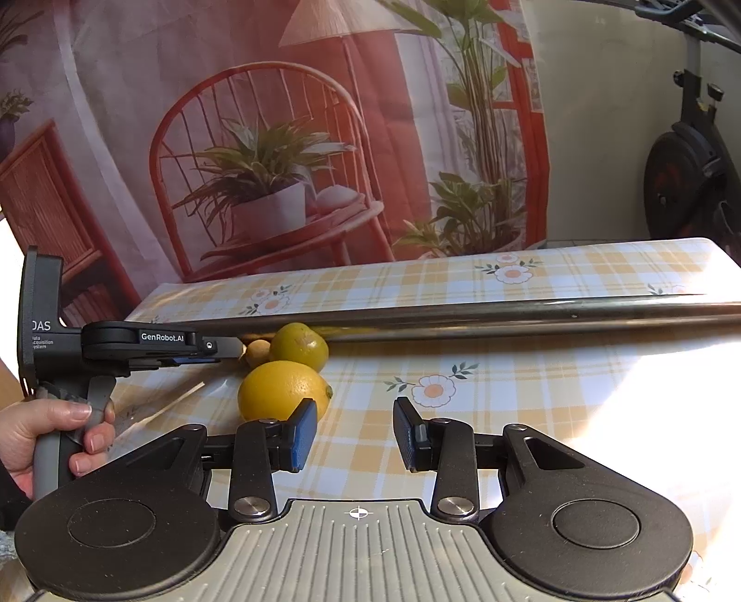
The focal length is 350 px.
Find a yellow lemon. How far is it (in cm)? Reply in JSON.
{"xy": [271, 391], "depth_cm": 21.4}
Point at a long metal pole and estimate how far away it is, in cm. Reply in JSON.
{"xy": [595, 314], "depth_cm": 21.8}
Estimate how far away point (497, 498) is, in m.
0.152
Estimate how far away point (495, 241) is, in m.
0.809
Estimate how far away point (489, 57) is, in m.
0.557
